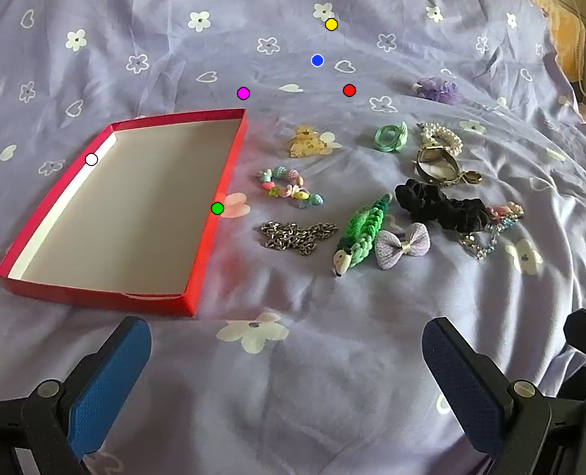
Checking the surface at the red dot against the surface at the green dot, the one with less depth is the surface at the green dot.
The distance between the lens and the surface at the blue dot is 532mm.
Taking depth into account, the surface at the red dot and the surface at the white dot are 395mm apart.
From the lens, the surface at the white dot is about 363mm away.
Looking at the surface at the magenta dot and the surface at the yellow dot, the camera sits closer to the surface at the magenta dot.
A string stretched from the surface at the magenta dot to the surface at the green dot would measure 261mm.
